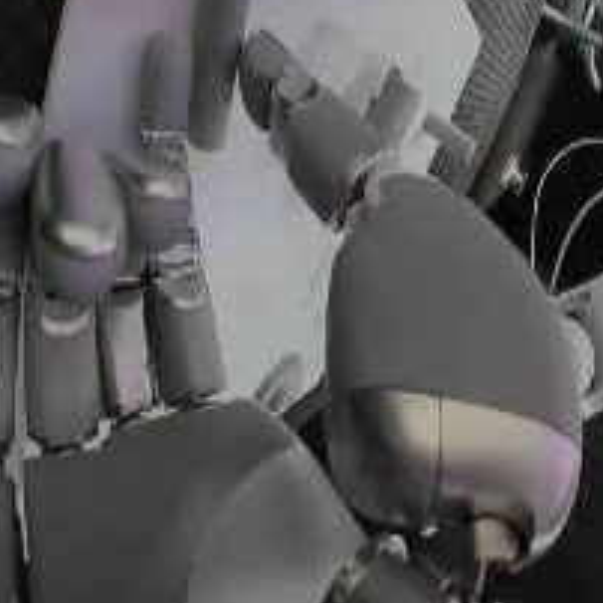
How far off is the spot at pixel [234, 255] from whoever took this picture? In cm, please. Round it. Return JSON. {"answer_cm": 20}
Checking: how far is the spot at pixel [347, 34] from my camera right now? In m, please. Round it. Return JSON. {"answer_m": 0.16}
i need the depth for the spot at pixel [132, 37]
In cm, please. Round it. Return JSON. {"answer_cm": 10}
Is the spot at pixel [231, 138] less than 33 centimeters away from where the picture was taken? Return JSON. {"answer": true}
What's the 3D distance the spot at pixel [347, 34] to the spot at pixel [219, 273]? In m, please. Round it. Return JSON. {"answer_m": 0.11}
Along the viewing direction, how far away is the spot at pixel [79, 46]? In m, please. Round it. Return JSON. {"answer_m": 0.09}
